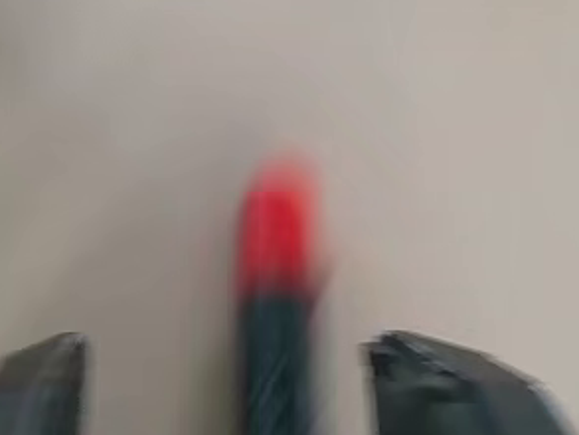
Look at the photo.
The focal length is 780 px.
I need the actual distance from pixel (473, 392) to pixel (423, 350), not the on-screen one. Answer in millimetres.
14 millimetres.

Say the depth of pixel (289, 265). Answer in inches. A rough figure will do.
6 inches.

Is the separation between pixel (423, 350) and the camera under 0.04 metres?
Nope.

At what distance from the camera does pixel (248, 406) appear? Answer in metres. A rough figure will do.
0.13 metres.

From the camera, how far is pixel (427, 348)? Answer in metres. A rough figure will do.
0.09 metres.

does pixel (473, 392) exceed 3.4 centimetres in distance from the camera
Yep.

